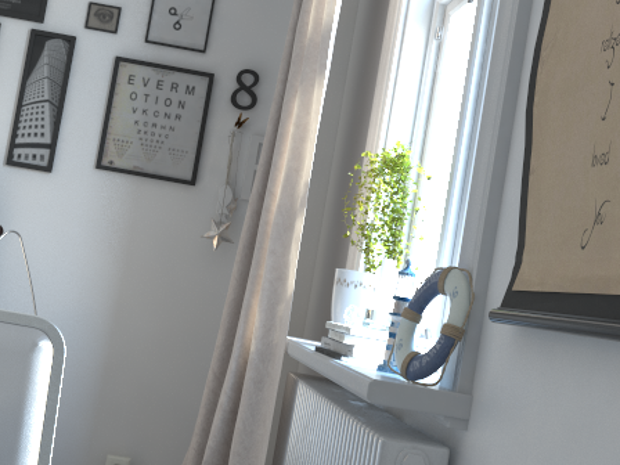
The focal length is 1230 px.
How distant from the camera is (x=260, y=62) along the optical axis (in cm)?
447

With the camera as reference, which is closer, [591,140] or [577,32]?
[591,140]

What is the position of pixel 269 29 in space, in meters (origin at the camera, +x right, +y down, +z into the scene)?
(-0.15, -0.74, 4.48)

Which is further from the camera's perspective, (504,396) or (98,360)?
(98,360)

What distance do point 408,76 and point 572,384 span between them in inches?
73.5

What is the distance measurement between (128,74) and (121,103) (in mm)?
109

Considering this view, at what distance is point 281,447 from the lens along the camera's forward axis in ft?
11.4

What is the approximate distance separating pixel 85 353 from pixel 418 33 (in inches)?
67.5

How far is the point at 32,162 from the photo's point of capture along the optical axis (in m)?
4.34

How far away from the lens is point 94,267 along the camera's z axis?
172 inches

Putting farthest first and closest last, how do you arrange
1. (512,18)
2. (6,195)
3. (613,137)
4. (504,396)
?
(6,195) > (512,18) > (504,396) > (613,137)

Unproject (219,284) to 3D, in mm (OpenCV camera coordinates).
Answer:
(-328, 187, 4429)

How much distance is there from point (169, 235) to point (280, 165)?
3.13 feet

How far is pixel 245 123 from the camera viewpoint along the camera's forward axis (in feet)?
14.6

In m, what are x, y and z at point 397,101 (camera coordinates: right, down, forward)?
(0.25, -0.37, 3.50)

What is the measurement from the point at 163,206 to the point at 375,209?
4.04 ft

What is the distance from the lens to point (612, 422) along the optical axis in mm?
1599

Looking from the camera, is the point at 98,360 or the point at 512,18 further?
the point at 98,360

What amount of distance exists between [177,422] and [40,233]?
2.75 ft

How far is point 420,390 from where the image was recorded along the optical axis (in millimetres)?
2210

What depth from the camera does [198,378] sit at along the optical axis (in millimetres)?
4408

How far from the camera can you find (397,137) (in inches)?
138

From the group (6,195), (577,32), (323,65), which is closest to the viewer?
(577,32)
